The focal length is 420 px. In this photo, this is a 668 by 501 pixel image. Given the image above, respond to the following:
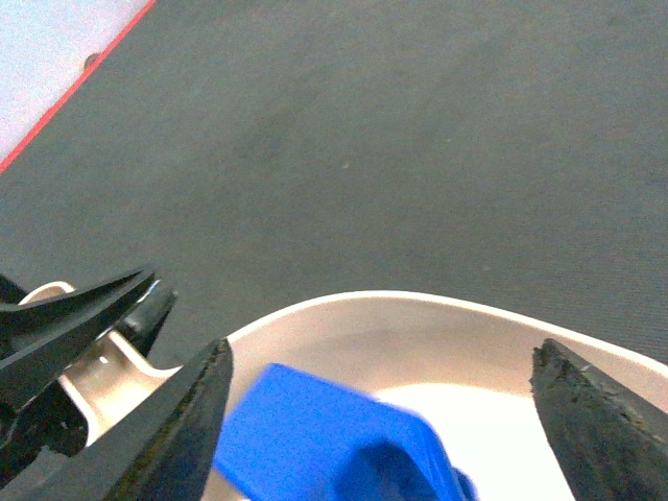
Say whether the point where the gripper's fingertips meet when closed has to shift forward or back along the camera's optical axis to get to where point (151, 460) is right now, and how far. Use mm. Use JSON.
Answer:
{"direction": "back", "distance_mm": 37}

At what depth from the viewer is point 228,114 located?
59.8cm

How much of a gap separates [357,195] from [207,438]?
350 millimetres

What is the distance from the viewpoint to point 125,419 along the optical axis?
7.1cm

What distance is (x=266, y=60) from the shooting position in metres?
0.659

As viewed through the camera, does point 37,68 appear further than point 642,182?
Yes

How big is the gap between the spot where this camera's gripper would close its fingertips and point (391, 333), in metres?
0.085

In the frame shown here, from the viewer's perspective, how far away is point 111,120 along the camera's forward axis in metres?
0.726

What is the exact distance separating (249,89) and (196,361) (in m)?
0.609

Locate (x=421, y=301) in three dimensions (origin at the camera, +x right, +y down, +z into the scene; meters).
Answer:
(0.034, 0.018, 0.175)

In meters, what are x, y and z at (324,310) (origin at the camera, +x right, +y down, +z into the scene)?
(-0.007, 0.023, 0.188)

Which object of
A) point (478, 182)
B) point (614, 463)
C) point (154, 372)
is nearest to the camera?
point (614, 463)

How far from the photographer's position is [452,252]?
1.129ft

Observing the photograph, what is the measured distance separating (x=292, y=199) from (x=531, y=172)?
0.768ft

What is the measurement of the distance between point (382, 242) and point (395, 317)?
0.634 ft

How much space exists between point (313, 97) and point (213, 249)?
254 mm

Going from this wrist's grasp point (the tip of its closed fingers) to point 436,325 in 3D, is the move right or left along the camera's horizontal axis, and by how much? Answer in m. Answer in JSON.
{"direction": "right", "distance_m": 0.032}

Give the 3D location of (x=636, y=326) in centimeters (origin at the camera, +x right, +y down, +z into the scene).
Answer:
(19.1, 4.4, 26.5)

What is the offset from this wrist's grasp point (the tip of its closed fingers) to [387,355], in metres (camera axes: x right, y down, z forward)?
(0.012, 0.019, 0.078)

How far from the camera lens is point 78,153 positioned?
0.688m

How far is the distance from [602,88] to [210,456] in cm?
46.4

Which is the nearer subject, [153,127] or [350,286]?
[350,286]

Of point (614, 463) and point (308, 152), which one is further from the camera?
point (308, 152)

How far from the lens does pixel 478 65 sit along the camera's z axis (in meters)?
0.478

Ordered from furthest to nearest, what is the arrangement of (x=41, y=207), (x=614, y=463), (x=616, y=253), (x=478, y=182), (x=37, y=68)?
(x=37, y=68)
(x=41, y=207)
(x=478, y=182)
(x=616, y=253)
(x=614, y=463)

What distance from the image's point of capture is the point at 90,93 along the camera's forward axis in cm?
84.7

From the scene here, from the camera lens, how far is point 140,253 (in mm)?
480
